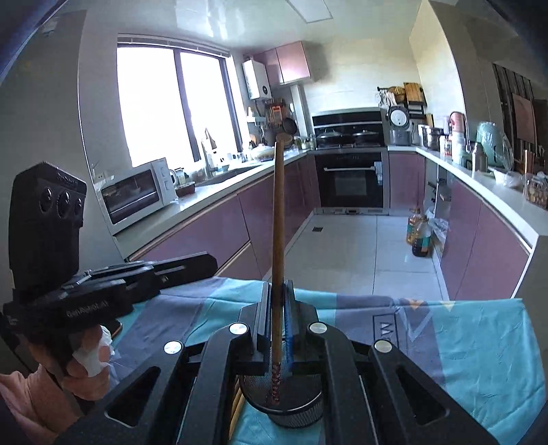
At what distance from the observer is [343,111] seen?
2.131 meters

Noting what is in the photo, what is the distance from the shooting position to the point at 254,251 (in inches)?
53.75

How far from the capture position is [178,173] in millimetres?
1391

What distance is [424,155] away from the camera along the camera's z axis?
1461 millimetres

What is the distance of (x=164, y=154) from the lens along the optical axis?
1.386 meters

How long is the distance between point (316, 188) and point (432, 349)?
7.554 feet

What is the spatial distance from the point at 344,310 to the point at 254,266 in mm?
1074

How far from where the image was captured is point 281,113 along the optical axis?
2417 mm

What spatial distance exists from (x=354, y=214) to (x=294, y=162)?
37.36 inches

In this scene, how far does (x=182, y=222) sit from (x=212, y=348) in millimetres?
867

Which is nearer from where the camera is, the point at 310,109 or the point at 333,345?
the point at 333,345

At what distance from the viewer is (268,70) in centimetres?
207.0

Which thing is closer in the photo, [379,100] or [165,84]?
[165,84]

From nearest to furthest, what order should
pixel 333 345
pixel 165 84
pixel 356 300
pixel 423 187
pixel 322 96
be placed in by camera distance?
pixel 333 345 < pixel 356 300 < pixel 165 84 < pixel 423 187 < pixel 322 96

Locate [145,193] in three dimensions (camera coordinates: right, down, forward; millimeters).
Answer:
(-599, -204, 825)

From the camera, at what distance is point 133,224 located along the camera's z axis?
0.807 m

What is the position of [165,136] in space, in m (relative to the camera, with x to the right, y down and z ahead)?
(-0.864, -0.794, 1.362)
